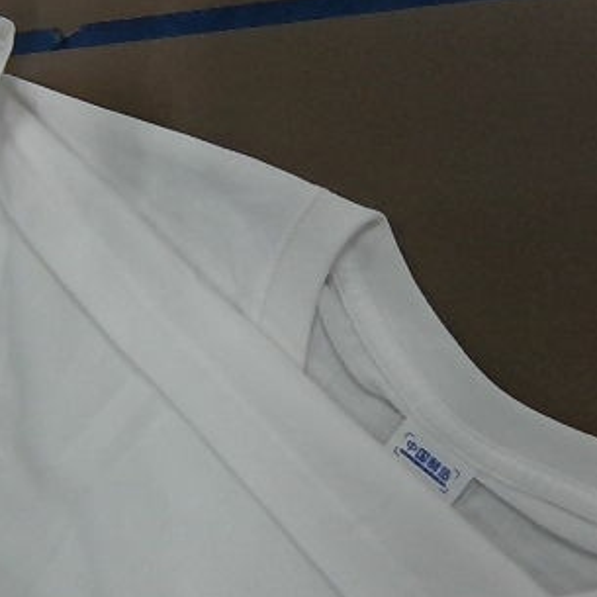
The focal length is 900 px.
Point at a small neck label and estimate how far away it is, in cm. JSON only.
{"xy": [412, 445], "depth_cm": 32.2}
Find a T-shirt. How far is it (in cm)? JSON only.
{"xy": [106, 402], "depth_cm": 35.4}
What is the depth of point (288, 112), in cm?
35.2
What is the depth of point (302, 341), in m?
0.34
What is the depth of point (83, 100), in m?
0.37
